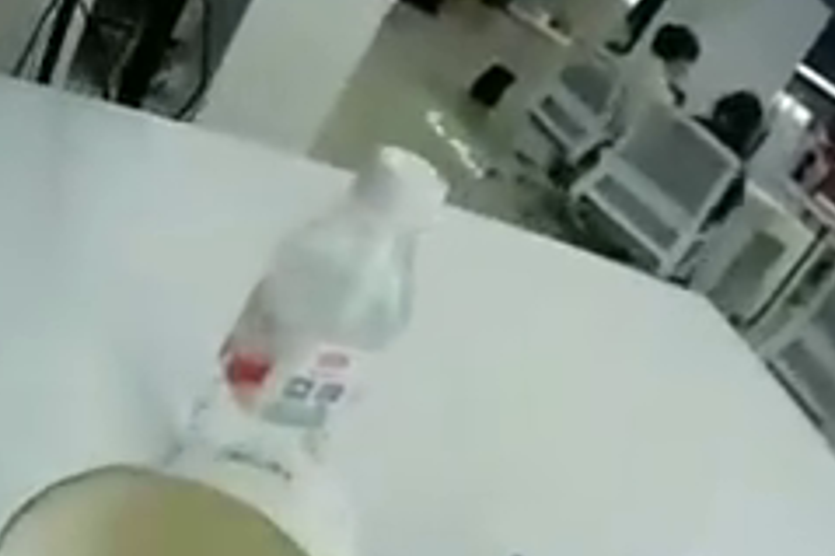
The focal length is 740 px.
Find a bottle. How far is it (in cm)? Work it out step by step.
Pixel: (326, 305)
Opposite edges: (265, 277), (385, 348)
Size in pixels = √((385 − 265)² + (348 − 277)²) = 139 px
Real size ≈ 5.3 cm
Depth = focal length × real size / size in pixels = 740 × 5.3 / 139 = 28.2 cm
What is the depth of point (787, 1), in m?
4.08
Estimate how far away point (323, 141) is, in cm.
299.9
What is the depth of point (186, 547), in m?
0.12
